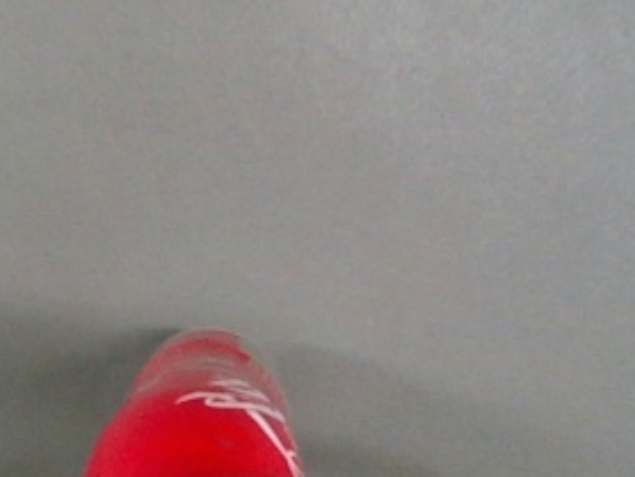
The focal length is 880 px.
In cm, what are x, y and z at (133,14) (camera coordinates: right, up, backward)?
(-7.2, 8.7, -33.8)

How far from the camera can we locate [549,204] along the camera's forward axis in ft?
1.163

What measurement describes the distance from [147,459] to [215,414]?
21 mm

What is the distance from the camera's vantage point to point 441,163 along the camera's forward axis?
351 mm

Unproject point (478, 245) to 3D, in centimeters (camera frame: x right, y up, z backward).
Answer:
(6.2, -0.3, -35.5)

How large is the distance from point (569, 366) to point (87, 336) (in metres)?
0.193

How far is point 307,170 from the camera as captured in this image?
0.348 metres

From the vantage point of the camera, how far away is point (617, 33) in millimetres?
349

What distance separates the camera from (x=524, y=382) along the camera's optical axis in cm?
36.1

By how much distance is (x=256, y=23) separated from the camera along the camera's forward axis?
34.1cm

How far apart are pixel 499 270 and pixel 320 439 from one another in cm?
9.8

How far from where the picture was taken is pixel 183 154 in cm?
34.5

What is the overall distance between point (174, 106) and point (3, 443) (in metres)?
0.157

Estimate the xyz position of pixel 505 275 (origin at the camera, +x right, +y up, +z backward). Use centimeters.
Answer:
(7.3, -1.5, -35.6)

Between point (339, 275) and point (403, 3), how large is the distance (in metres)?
0.107

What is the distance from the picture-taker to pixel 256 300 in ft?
1.154

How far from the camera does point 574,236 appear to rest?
356mm

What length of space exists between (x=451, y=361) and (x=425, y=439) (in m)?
0.034
